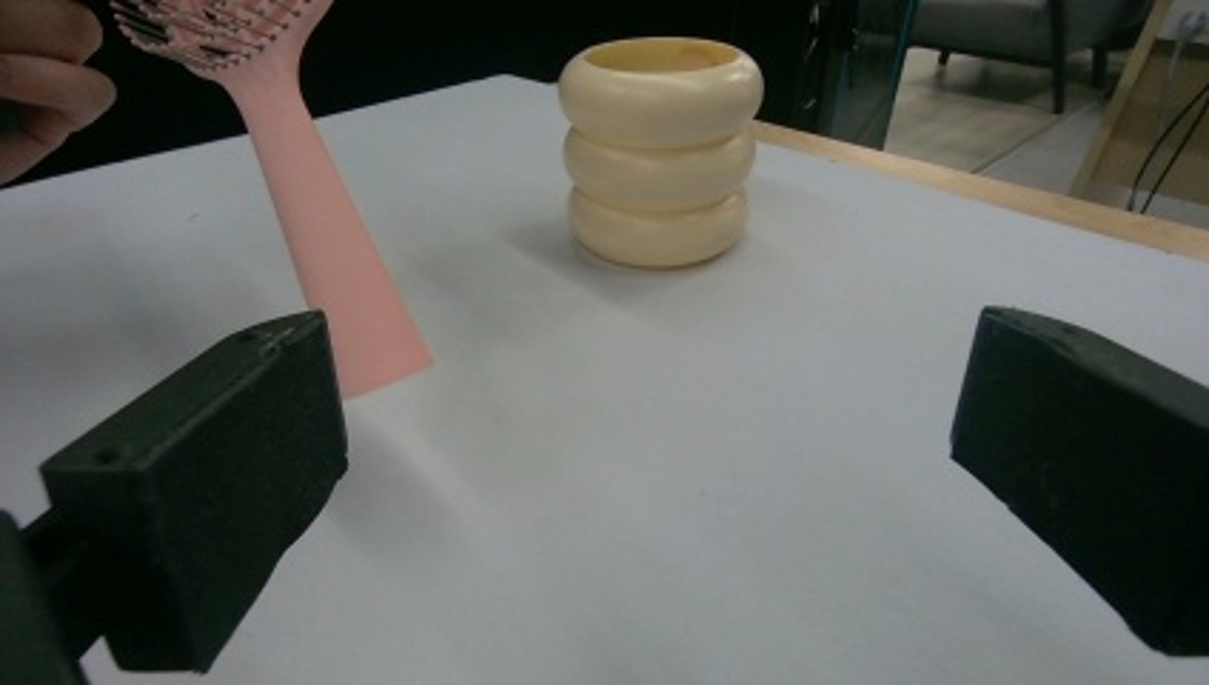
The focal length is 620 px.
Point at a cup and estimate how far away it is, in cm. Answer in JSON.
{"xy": [660, 95], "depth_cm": 27.6}
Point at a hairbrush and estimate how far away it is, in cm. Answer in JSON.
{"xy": [238, 38], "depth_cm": 18.0}
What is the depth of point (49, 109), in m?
0.231
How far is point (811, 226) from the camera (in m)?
0.371
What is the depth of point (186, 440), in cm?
5.9
